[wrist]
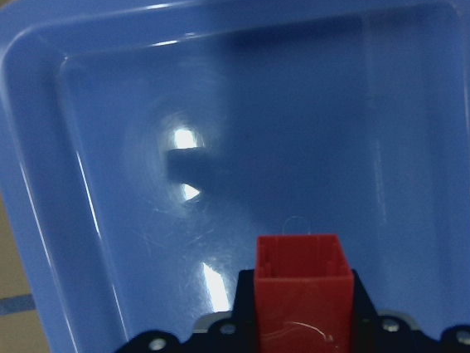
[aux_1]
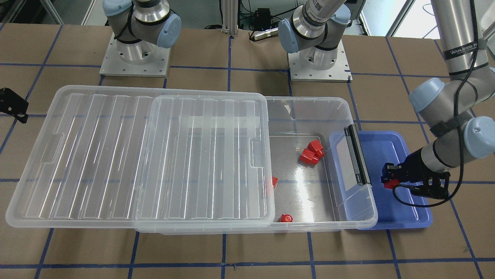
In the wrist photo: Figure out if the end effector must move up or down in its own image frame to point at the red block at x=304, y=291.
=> up
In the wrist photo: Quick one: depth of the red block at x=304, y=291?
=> around 12.5cm
